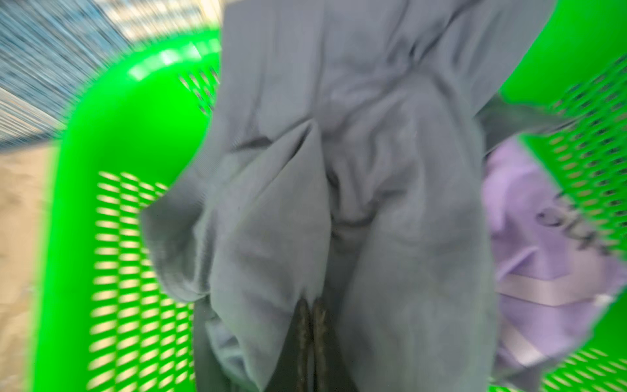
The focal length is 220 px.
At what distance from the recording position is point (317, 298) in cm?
10.2

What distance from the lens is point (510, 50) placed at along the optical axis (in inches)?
5.52

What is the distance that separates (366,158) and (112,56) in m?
0.238

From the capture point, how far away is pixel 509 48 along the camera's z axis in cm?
14.0

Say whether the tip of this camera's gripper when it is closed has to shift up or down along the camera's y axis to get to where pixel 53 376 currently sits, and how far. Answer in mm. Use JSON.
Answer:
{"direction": "down", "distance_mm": 27}

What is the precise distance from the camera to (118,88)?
0.139 meters

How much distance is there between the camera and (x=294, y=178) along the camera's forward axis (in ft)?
0.410

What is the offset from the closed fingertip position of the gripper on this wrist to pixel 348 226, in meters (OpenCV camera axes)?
(0.026, -0.030, 0.049)

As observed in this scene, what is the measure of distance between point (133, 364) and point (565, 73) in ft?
1.127

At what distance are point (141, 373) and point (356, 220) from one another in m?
0.154

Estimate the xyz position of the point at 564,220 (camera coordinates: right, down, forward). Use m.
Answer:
(0.156, 0.015, 0.134)

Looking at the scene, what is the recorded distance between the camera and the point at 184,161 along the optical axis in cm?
18.9

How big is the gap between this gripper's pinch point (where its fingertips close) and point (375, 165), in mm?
92

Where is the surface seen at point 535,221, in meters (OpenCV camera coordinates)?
(0.142, 0.016, 0.138)

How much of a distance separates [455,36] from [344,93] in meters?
0.074

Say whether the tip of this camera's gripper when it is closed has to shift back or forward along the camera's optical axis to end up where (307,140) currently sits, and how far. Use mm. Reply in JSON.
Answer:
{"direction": "forward", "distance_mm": 38}

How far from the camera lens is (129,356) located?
12.6cm

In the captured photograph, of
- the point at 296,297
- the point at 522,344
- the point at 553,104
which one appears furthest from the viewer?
the point at 553,104

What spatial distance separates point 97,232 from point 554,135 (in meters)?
0.320

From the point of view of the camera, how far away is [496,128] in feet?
0.494

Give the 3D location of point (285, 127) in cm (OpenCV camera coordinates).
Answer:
(-1.6, -4.0, 14.5)

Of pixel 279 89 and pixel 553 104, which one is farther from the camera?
pixel 553 104

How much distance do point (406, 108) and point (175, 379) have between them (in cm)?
22.2

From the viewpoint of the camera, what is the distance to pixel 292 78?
13.7 cm

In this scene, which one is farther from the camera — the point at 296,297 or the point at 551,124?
the point at 551,124

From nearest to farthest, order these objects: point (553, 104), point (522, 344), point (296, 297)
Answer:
1. point (296, 297)
2. point (522, 344)
3. point (553, 104)

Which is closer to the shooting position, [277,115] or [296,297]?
[296,297]
